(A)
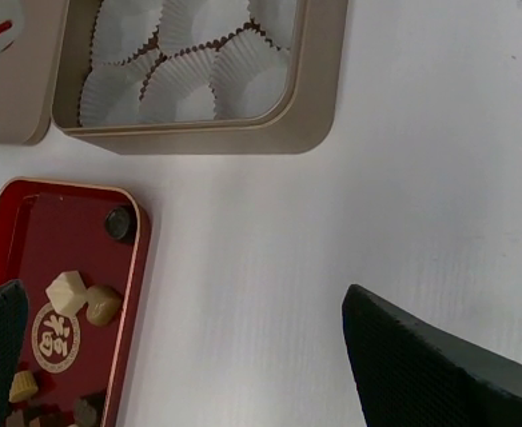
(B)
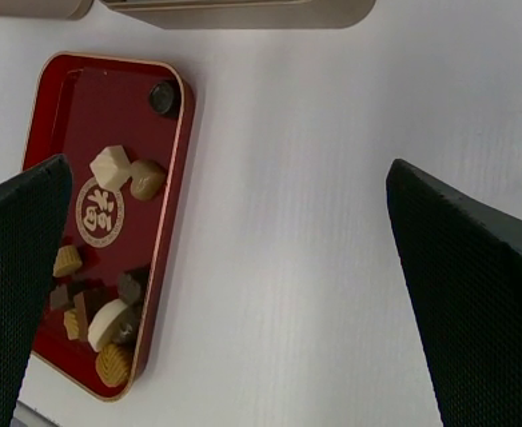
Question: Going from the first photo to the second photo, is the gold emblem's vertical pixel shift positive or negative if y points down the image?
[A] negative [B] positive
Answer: [A]

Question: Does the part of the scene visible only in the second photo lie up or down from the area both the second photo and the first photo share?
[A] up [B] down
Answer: [B]

